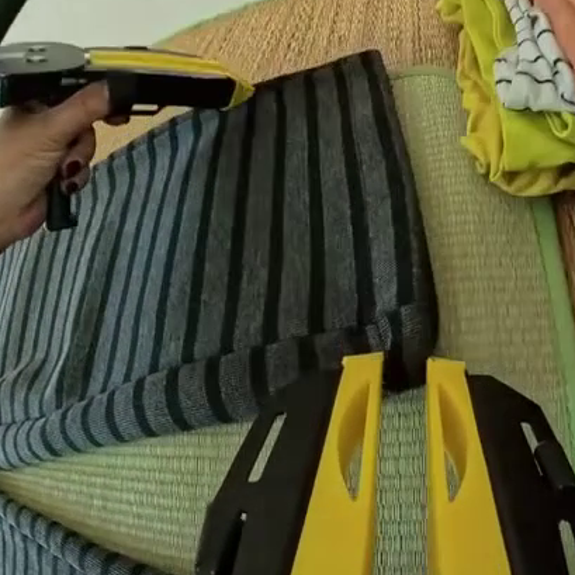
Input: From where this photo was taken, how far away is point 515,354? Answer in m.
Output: Somewhere near 0.14m.
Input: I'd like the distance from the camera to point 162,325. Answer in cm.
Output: About 23cm from the camera.
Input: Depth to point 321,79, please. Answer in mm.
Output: The depth is 271mm.
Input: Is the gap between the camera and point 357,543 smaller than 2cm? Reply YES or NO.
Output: NO
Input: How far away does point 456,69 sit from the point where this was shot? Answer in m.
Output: That's 0.24m.
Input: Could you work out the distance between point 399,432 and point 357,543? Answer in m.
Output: Straight line: 0.09m.
